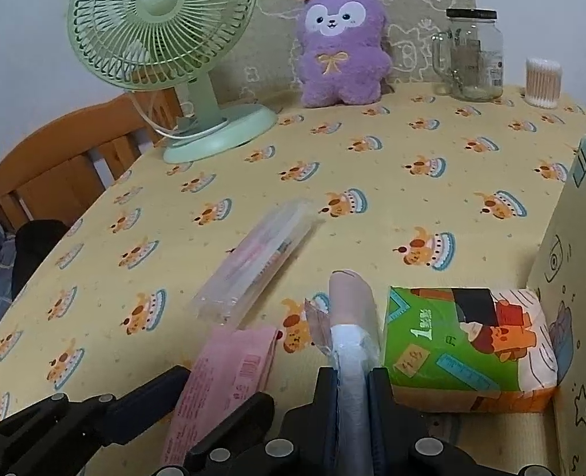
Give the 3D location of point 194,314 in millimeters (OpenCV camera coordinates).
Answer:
(-63, 46, 213)

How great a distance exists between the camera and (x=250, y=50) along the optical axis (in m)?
0.583

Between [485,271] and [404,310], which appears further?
[485,271]

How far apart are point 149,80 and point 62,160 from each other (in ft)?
1.976

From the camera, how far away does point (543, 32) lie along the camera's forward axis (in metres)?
0.421

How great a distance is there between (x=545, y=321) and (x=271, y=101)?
56.1 centimetres

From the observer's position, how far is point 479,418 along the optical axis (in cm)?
11.6

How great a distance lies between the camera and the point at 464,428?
0.116 m

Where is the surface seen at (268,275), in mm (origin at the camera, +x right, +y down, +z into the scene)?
(-14, 22, 208)

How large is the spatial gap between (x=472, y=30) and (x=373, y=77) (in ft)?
0.533

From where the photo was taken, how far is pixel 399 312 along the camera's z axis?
0.471ft

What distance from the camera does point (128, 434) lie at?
0.124 meters

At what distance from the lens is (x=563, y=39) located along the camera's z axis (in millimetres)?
411

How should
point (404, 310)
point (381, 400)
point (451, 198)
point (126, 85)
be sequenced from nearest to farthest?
point (381, 400), point (404, 310), point (451, 198), point (126, 85)

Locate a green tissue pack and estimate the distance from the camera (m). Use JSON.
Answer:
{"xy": [468, 349], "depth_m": 0.120}

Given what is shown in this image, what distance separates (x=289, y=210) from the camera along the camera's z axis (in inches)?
9.78

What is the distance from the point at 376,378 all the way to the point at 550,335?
7.9 cm

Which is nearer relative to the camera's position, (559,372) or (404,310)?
(559,372)
